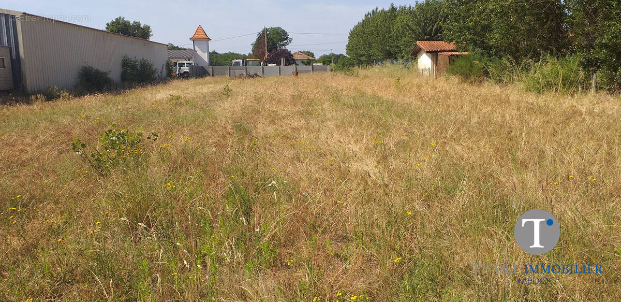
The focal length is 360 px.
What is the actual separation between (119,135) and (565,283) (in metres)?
4.15

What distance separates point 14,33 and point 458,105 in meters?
16.1

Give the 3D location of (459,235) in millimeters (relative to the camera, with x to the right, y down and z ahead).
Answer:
(978, 558, 2396)

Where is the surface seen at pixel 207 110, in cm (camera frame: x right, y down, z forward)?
(-231, -91, 821)

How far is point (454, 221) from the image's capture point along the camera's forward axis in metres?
2.54

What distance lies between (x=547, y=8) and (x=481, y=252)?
11432mm

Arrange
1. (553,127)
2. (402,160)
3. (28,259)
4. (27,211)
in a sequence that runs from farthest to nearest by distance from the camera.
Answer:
(553,127) > (402,160) > (27,211) > (28,259)

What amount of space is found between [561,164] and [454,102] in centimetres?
422

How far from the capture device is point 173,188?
331 cm

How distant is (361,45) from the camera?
45969mm

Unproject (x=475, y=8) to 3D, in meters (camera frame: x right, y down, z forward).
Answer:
(5.67, -4.89, 12.49)

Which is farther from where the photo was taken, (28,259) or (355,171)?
(355,171)

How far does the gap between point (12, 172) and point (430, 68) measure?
2208 centimetres

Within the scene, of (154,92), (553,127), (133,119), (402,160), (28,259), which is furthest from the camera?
(154,92)

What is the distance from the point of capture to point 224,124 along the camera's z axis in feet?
21.1

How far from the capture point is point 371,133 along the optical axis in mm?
5336

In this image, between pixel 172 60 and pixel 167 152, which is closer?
pixel 167 152

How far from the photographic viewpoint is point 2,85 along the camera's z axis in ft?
45.2

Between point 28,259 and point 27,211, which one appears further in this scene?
point 27,211

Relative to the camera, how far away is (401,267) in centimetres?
220

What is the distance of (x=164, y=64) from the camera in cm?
2970

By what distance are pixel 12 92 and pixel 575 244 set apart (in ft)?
57.2

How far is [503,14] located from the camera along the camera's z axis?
1131cm
